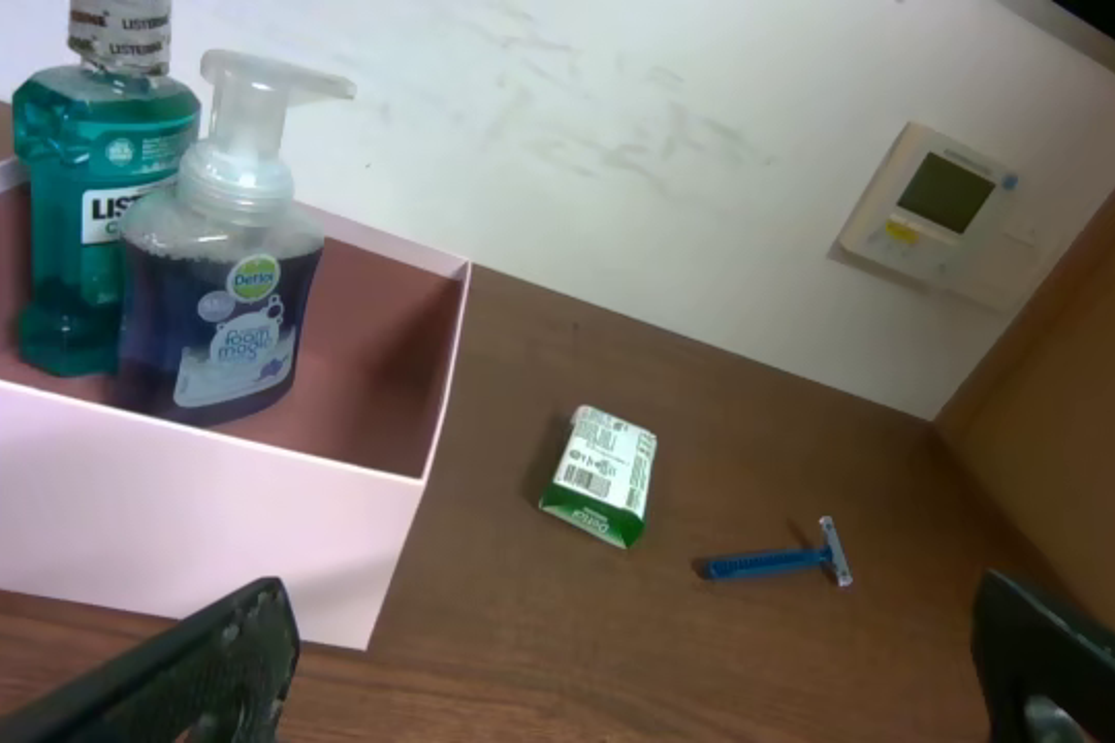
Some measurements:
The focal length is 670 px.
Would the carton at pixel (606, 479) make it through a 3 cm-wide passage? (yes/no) no
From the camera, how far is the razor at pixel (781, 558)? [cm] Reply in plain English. Depth: 41.2 cm.
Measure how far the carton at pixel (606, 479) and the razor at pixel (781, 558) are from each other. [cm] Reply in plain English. Straight line: 12.8 cm.
